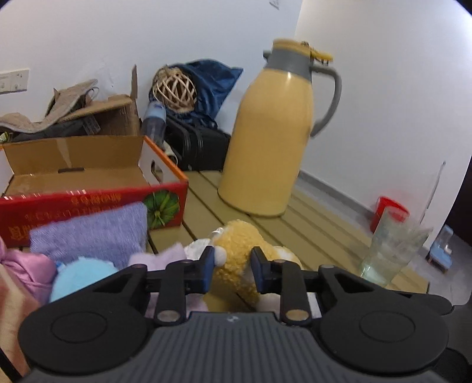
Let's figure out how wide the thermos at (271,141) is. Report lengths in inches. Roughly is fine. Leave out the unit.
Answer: 5
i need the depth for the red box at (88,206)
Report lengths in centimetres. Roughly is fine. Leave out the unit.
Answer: 20
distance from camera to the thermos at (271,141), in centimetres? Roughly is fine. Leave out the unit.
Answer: 33
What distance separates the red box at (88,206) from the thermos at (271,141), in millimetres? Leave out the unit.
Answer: 270
